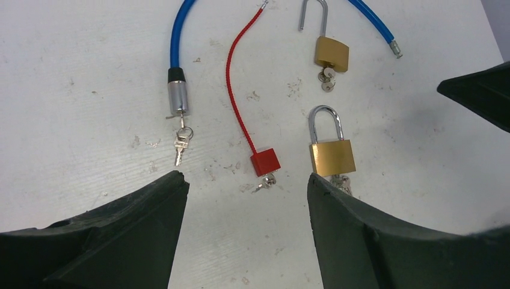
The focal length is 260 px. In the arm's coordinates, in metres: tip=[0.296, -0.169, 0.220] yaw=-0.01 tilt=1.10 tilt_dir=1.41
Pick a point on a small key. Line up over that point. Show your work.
Small key: pixel (181, 142)
Where the gripper would land: (204, 189)
Offset right in the picture ≈ -0.035 m
Offset up in the picture ≈ 0.060 m
Picture right, in the arm's axes = (cos(yaw), sin(yaw)) = (cos(-0.01), sin(-0.01)) = (1.000, -0.010)
Picture up, in the arm's axes = (-sin(yaw), cos(yaw)) = (0.010, 1.000)
Move = offset right × picture right + offset up × picture up = -0.035 × (1.000, -0.010) + 0.060 × (0.010, 1.000) = (-0.034, 0.060) m
Goal = tip + move = (0.296, -0.169) + (-0.034, 0.060) = (0.262, -0.109) m
Distance to move = √((-0.034)² + 0.060²) = 0.069 m
Lined up before the move (within 0.02 m)? 0.069 ≥ 0.02, so no
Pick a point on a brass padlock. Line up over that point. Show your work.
Brass padlock: pixel (332, 153)
Where the gripper would land: (204, 189)
Offset right in the picture ≈ 0.185 m
Offset up in the picture ≈ 0.057 m
Picture right, in the arm's axes = (cos(yaw), sin(yaw)) = (cos(-0.01), sin(-0.01)) = (1.000, -0.010)
Picture up, in the arm's axes = (-sin(yaw), cos(yaw)) = (0.010, 1.000)
Move = offset right × picture right + offset up × picture up = 0.185 × (1.000, -0.010) + 0.057 × (0.010, 1.000) = (0.186, 0.055) m
Goal = tip + move = (0.296, -0.169) + (0.186, 0.055) = (0.482, -0.114) m
Distance to move = √(0.186² + 0.055²) = 0.194 m
Lined up before the move (within 0.02 m)? 0.194 ≥ 0.02, so no
